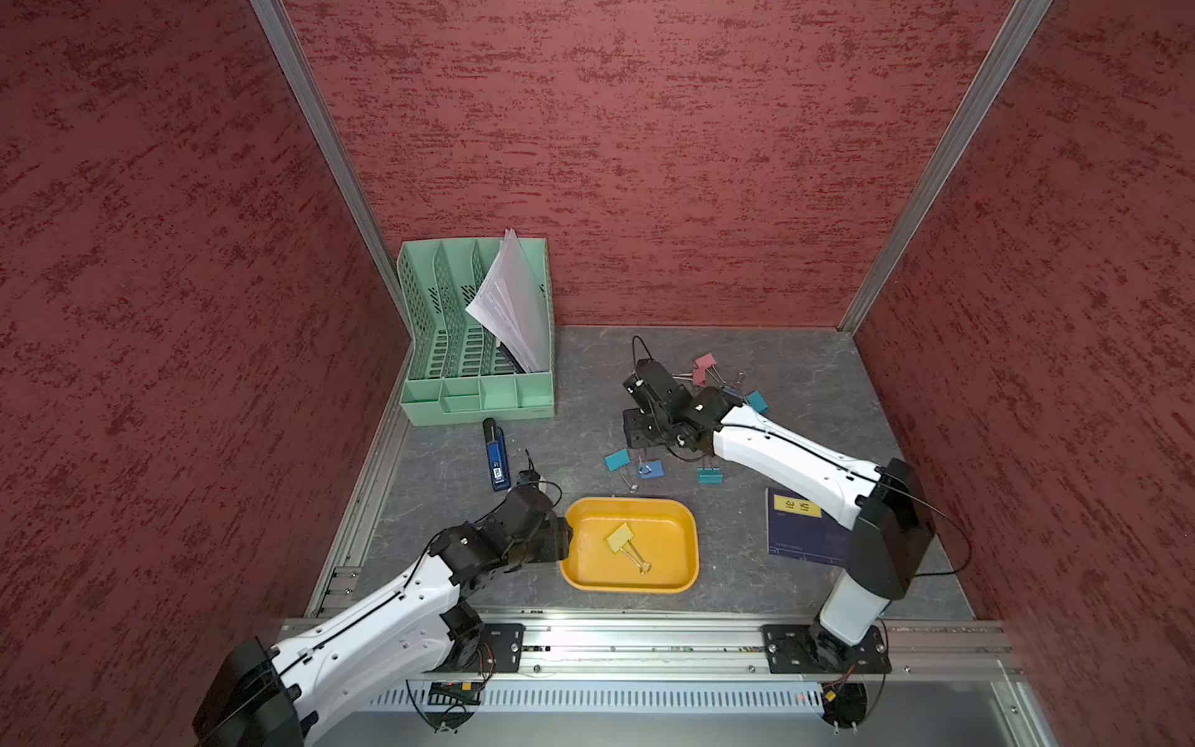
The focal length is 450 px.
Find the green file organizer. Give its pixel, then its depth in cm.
(457, 371), 112.0 cm
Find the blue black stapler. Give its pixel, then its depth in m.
(496, 445), 0.950 m
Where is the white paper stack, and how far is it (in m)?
(509, 306), 0.951 m
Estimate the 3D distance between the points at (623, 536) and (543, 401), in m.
0.365
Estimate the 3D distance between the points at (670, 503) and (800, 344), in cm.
62.1
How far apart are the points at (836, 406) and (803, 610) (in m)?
0.486
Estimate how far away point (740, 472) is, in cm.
96.7
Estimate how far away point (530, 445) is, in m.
1.007
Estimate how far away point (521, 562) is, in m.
0.680
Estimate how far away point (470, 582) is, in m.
0.563
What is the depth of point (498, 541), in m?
0.621
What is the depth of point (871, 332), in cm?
116.7
